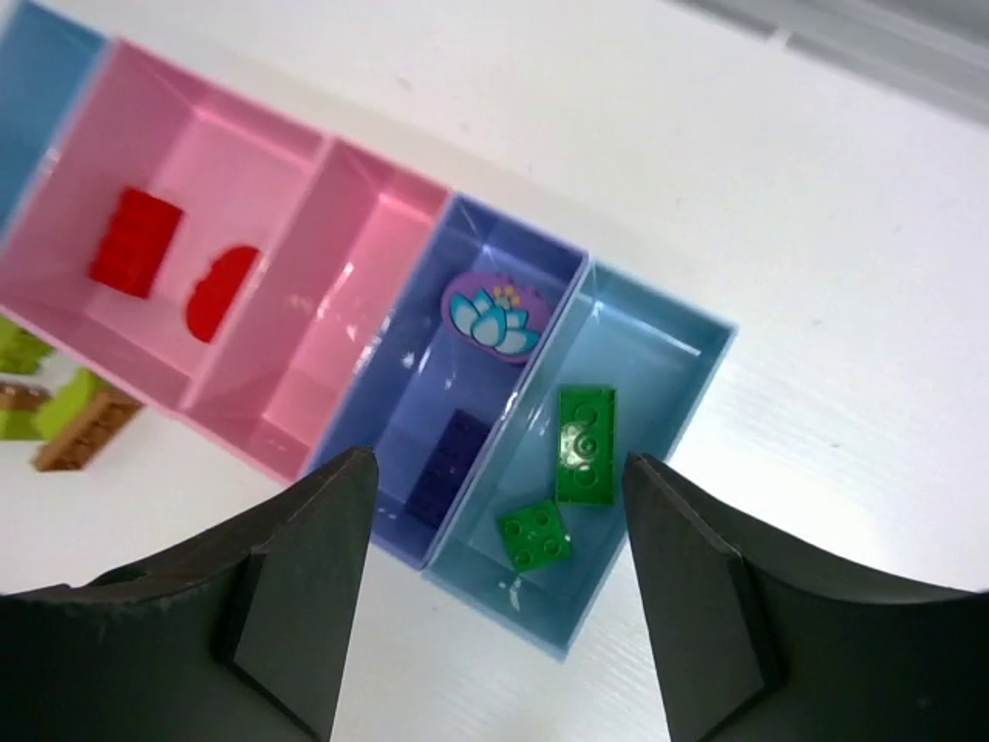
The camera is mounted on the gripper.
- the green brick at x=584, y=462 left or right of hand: right
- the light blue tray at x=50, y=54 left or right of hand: left
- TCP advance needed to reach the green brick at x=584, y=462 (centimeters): 10
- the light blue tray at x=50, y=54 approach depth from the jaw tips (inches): 13
